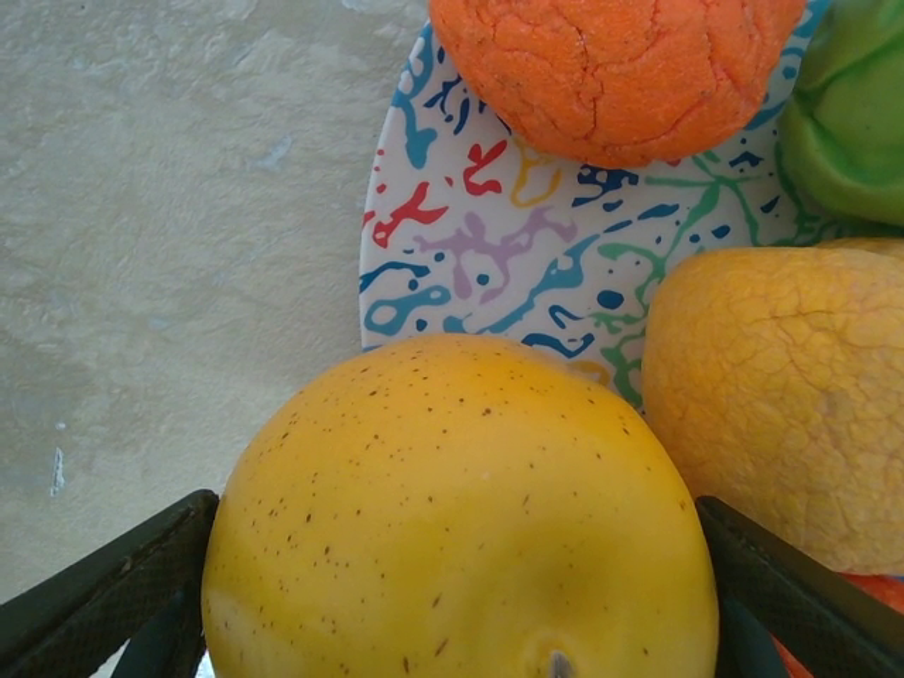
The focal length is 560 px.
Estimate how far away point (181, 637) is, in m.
0.08
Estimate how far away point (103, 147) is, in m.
0.14
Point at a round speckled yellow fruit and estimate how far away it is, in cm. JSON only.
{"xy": [456, 509], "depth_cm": 6.6}
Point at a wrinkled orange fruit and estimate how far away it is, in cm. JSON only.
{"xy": [610, 84], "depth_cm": 8.8}
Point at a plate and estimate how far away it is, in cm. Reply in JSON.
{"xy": [495, 236], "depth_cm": 13.3}
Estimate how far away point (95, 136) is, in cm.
14.0
